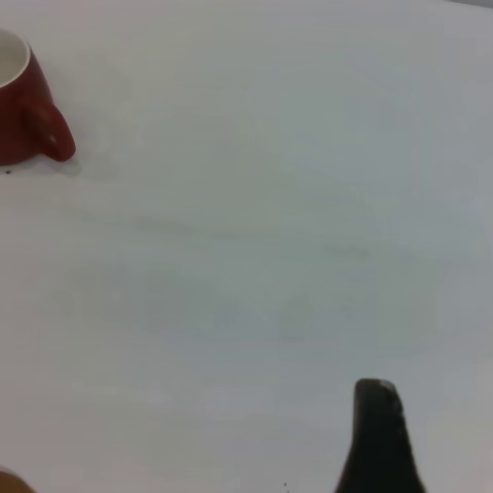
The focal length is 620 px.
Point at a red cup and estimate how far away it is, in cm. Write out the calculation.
Pixel: (2, 98)
Endpoints: (13, 33), (13, 164)
Size in pixels = 164 - 33 = 131 px
Actual size: about 11.0 cm
Distance from the camera = focal length * actual size / size in pixels = 620 * 11.0 / 131 = 52.1 cm
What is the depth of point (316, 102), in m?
0.638
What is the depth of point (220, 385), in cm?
47.5
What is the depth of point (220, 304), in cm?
51.0
